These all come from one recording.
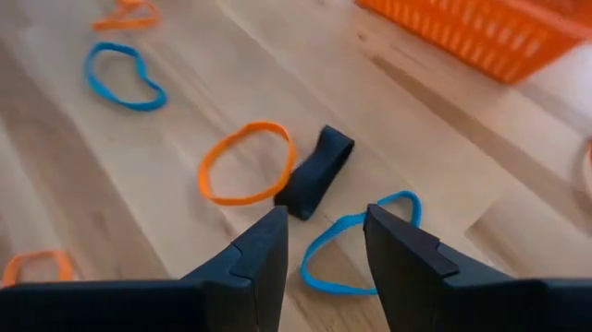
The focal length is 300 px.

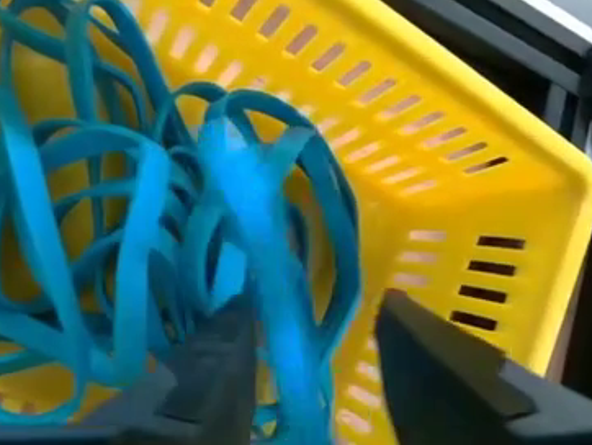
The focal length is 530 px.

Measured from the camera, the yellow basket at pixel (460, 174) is 5.5 inches away.
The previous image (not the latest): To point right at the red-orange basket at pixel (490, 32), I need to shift 3.2 inches right and 2.6 inches up.
